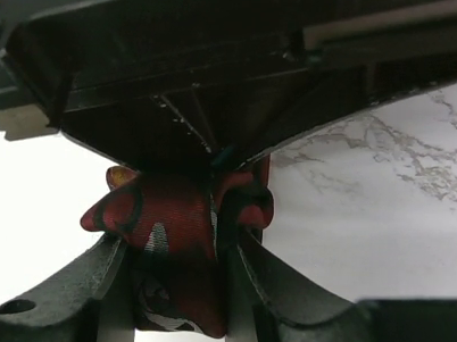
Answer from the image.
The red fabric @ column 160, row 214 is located 4.1 cm from the end effector's fingertips.
